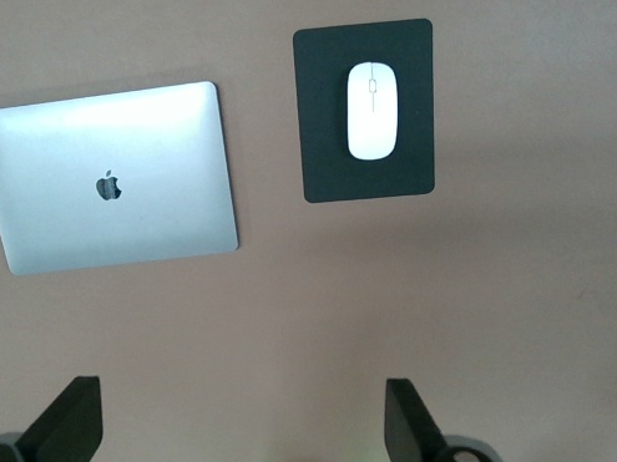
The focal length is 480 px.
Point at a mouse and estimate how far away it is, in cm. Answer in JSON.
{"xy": [370, 81], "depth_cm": 55.6}
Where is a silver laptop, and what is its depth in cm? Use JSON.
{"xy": [115, 178], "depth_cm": 60.0}
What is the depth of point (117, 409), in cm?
68.4
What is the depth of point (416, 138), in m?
0.59
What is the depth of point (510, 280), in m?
0.64
